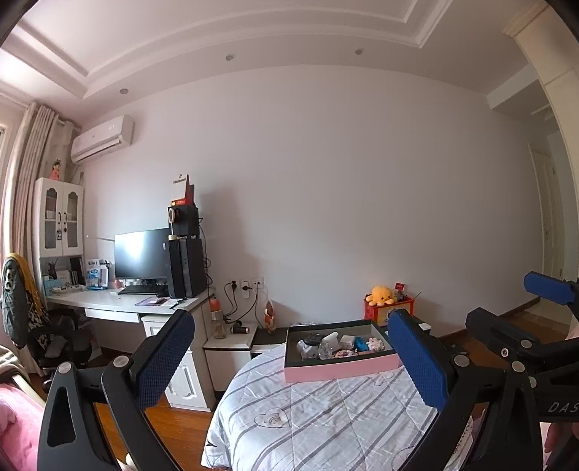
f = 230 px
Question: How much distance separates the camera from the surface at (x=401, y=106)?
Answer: About 1.68 metres.

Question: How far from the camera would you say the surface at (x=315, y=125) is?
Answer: About 1.67 metres.

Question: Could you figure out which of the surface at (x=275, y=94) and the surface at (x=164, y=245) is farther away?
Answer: The surface at (x=275, y=94).

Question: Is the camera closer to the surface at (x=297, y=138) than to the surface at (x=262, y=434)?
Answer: No.

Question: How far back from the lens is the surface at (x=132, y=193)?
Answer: About 1.65 metres.

